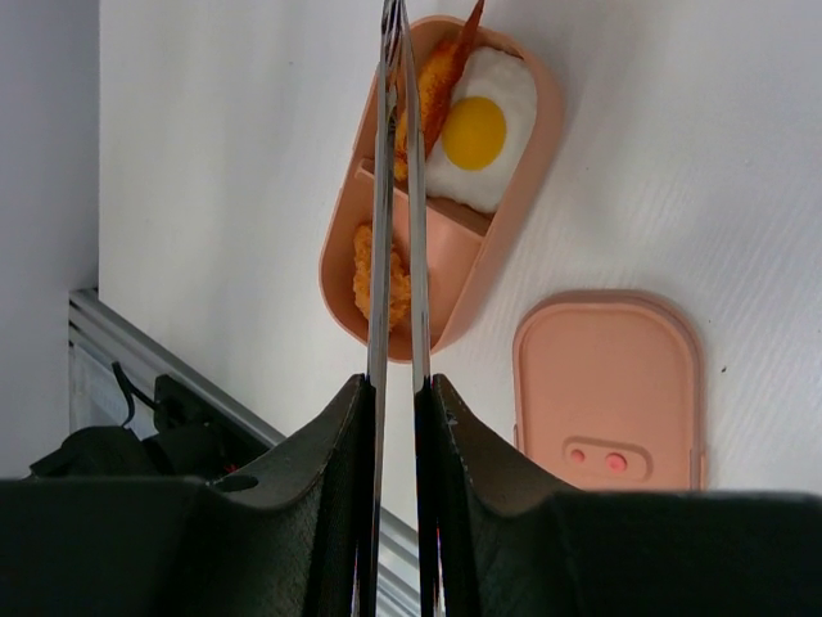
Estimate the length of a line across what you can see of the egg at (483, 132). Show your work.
True size ≈ 8.1 cm
Edges: (457, 201), (513, 57)
Size in the image = sqrt((513 - 457)^2 + (201 - 57)^2) = 155 px
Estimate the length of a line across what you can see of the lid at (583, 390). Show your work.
True size ≈ 9.9 cm
Edges: (515, 390), (701, 390)
Size in the image = 701 - 515 = 186 px
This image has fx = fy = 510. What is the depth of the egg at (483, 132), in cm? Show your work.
Distance from the camera = focal length * true size / size in the image = 510 * 8.1 / 155 = 26.7 cm
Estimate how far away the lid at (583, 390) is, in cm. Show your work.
Distance from the camera = focal length * true size / size in the image = 510 * 9.9 / 186 = 27.1 cm
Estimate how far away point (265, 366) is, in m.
0.45
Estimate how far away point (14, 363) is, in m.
0.62
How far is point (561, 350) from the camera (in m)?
0.29
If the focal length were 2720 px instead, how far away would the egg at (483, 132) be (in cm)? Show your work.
Distance from the camera = focal length * true size / size in the image = 2720 * 8.1 / 155 = 142.1 cm
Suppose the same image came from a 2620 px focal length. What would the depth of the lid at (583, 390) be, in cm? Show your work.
Distance from the camera = focal length * true size / size in the image = 2620 * 9.9 / 186 = 139.5 cm
